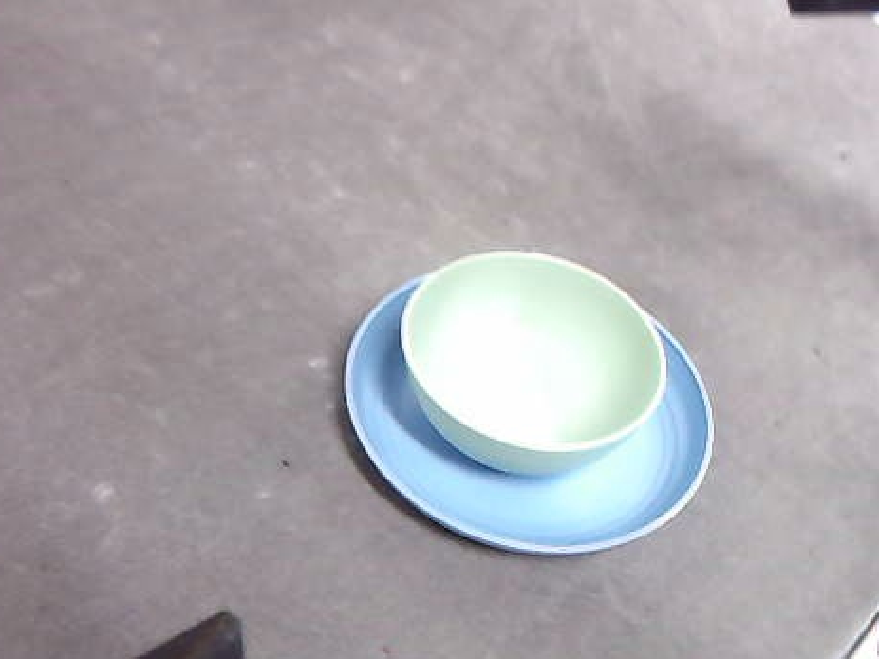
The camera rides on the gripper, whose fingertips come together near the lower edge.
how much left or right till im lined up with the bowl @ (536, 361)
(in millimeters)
18 millimeters to the left.

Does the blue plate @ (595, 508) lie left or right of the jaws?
From what I can see, right.

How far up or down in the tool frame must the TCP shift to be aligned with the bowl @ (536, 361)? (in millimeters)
For the arm to point straight at the bowl @ (536, 361), its up/down shift in the tool frame is 72 millimeters down.

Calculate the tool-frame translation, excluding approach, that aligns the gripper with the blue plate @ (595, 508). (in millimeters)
It's 15 millimeters to the right and 126 millimeters down.

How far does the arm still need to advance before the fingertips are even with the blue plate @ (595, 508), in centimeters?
About 29.8 centimeters, forward only.

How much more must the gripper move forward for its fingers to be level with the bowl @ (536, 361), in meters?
0.385 meters from the fingertips.

